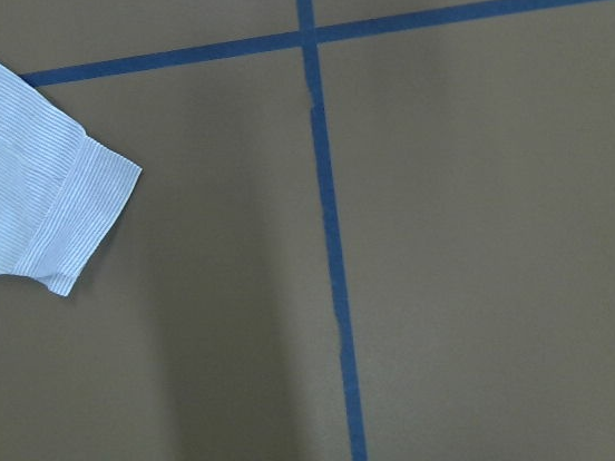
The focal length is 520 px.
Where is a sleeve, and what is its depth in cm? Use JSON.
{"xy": [19, 194], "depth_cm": 35.3}
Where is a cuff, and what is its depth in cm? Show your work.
Pixel: (98, 185)
Edges: (44, 283), (114, 152)
Apparent size = √((114 − 44)² + (283 − 152)²) = 149 px
Real size ≈ 10.1 cm
Depth = focal length × real size / apparent size = 520 × 10.1 / 149 = 35.2 cm
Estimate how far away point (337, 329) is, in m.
0.338
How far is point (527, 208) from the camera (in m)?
0.322
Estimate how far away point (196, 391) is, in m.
0.349
